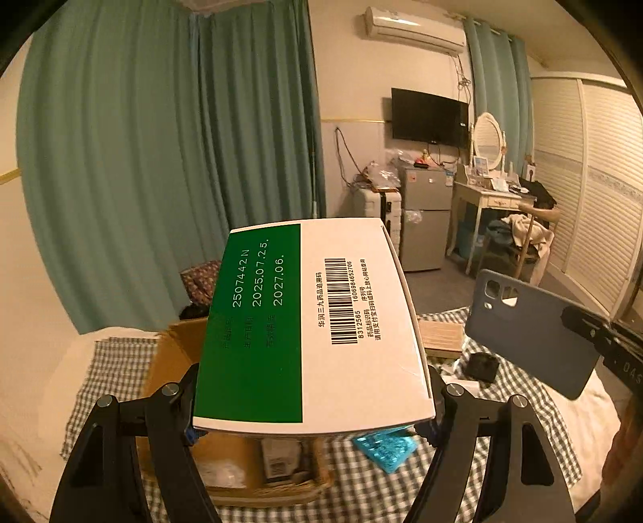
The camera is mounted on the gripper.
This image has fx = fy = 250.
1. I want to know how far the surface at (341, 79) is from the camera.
Roughly 1.415 meters.
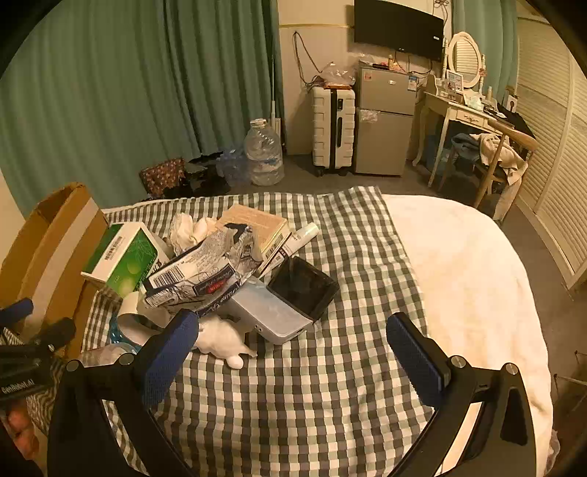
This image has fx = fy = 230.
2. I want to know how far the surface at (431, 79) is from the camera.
Roughly 1.096 meters.
